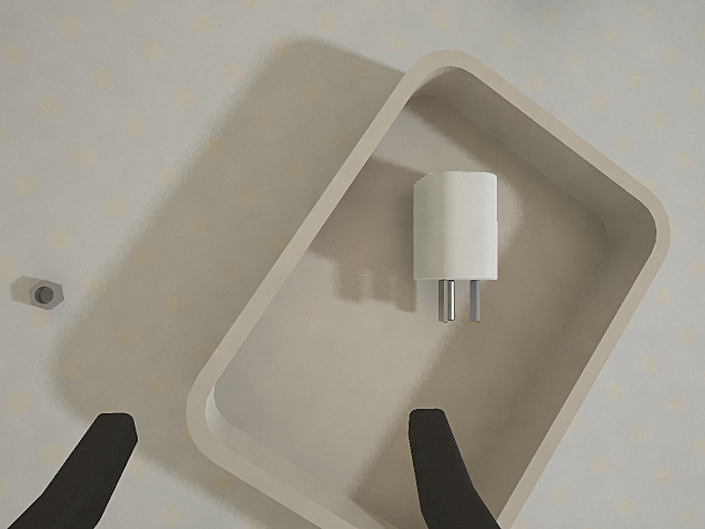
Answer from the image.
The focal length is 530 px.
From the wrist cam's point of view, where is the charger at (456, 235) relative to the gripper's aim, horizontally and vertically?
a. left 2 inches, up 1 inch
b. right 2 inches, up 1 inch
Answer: b. right 2 inches, up 1 inch
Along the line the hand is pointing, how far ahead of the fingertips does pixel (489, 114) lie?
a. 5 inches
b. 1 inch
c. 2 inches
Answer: a. 5 inches
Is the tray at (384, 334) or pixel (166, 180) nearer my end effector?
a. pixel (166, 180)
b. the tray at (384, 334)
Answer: b. the tray at (384, 334)
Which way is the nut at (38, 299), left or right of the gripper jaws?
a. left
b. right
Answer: a. left
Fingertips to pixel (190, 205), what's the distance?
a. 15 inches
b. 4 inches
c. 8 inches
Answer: b. 4 inches
